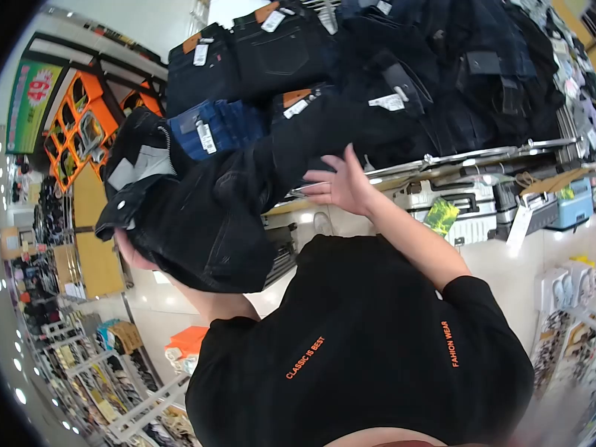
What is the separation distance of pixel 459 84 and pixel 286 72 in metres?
0.486

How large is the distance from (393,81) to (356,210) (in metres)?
0.357

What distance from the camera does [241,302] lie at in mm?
392

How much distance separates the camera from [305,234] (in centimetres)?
149.3

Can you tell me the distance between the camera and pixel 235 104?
1.977 feet

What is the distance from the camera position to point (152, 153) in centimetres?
25.6

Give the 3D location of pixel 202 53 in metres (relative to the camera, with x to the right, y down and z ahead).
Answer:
(-0.335, -0.562, 0.562)

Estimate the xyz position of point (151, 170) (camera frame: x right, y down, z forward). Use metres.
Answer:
(-0.196, -0.068, 0.253)

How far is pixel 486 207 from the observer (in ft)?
2.163

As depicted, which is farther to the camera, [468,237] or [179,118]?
[468,237]

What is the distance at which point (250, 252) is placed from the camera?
290 mm

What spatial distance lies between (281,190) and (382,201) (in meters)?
0.191

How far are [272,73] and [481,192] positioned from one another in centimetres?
84.5

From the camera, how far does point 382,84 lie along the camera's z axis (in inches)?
19.56

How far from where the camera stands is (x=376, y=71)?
0.474m

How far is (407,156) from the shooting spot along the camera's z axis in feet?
1.711

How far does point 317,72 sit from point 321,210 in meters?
0.972

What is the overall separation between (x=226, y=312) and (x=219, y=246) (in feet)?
0.537

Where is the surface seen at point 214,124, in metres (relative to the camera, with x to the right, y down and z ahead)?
(-0.230, -0.263, 0.549)
